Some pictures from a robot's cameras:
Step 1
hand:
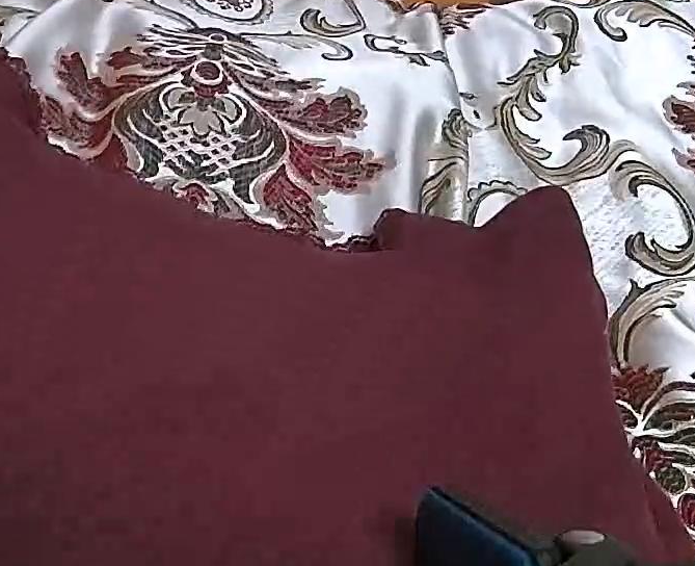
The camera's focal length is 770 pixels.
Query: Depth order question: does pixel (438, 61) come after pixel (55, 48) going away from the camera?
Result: Yep.
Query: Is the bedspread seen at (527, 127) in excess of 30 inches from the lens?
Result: Nope.
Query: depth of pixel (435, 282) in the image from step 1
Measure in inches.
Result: 10.1
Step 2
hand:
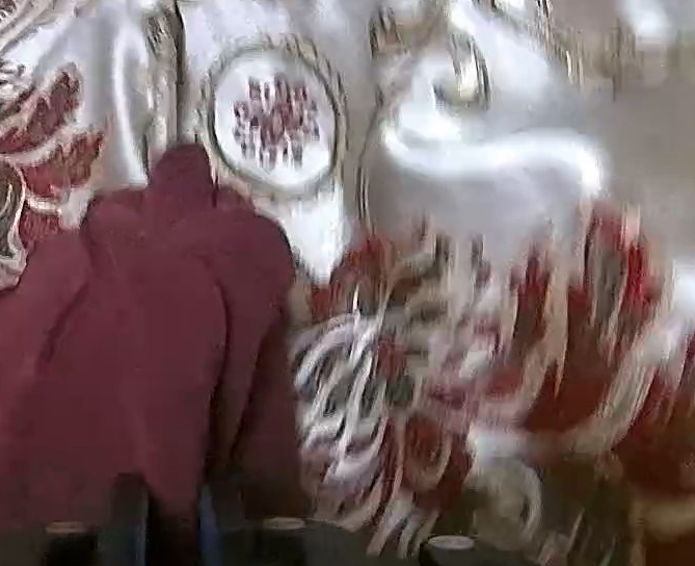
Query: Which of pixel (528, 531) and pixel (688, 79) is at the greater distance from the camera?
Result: pixel (688, 79)
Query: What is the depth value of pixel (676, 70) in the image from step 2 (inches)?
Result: 8.3
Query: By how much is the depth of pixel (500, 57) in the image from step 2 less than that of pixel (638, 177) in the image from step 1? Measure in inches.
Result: 5.7
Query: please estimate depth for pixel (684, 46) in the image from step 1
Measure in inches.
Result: 17.7
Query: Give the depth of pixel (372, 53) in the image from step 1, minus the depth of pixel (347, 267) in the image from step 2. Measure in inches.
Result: 8.2
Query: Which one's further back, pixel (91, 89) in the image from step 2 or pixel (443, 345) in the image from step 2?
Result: pixel (91, 89) in the image from step 2
